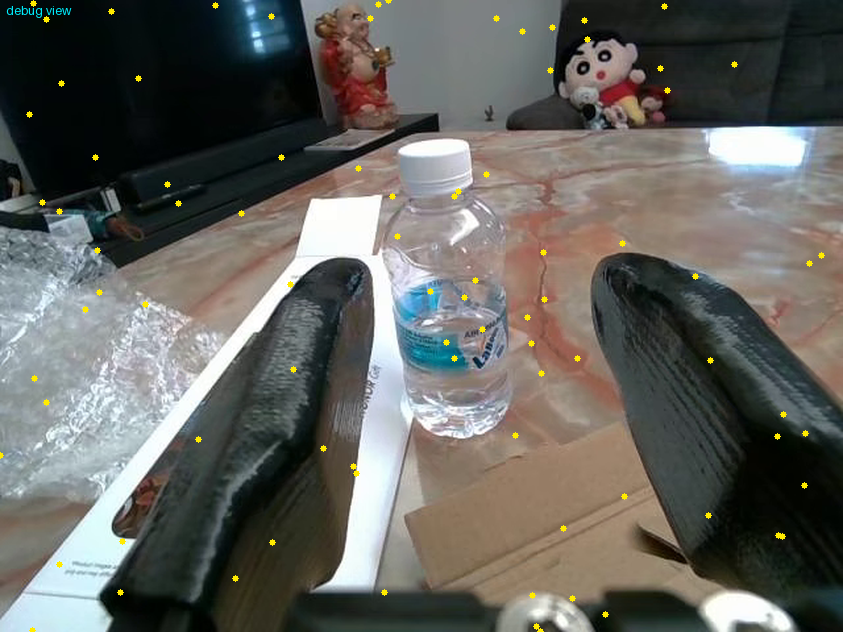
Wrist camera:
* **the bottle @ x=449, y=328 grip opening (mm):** 49
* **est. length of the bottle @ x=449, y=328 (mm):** 137
